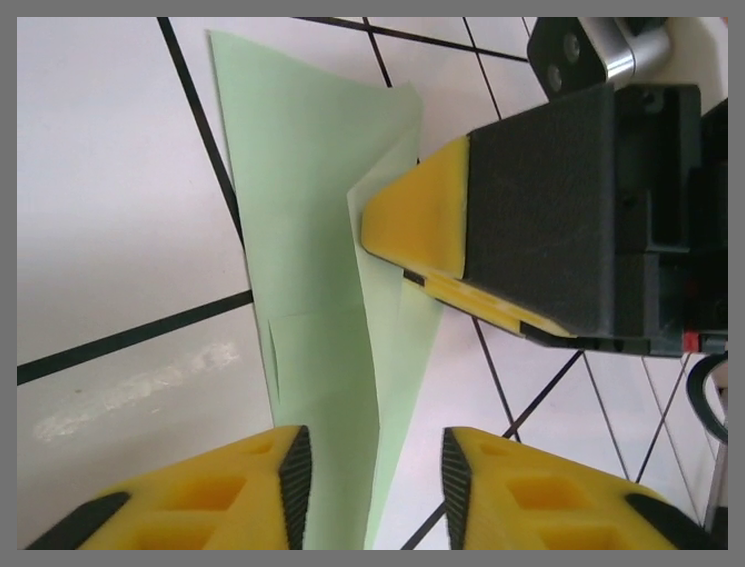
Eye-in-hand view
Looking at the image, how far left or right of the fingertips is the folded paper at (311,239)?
22 mm to the left
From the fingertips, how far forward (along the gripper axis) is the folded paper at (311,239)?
76 mm
